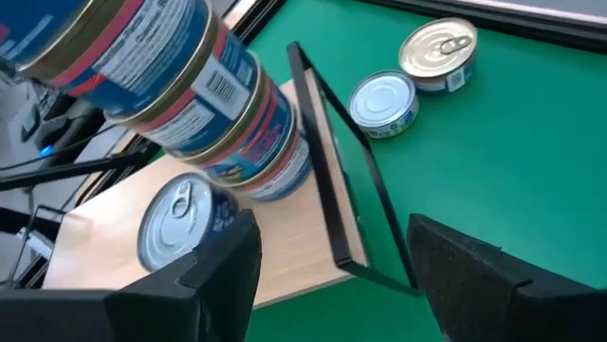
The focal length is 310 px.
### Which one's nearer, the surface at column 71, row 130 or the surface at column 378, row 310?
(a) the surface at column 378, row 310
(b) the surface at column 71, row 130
a

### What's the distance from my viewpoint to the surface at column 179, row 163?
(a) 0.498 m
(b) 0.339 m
b

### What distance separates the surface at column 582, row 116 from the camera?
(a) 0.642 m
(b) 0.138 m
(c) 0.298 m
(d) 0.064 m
c

